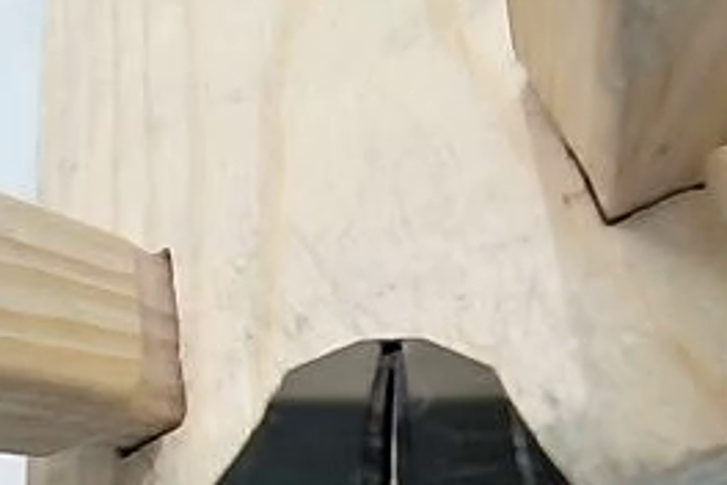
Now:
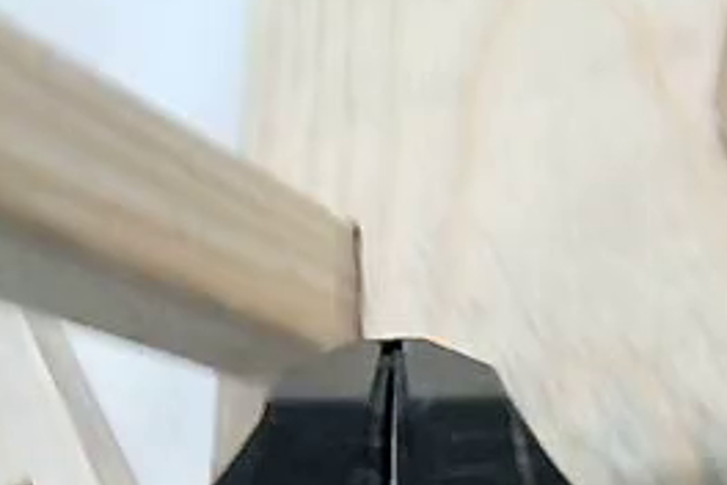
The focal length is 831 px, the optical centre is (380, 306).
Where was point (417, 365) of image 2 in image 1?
on the gripper
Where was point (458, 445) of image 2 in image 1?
on the gripper
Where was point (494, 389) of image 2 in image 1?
on the gripper
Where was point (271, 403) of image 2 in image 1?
on the gripper
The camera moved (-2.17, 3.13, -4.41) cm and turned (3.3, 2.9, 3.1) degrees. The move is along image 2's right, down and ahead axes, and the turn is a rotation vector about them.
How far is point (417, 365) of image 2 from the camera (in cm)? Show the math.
In image 1: it moves with the camera, so can't triangulate
Depth by eye ≈ 8.7 cm
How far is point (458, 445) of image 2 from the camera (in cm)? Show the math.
In image 1: it moves with the camera, so can't triangulate
Depth by eye ≈ 7.2 cm
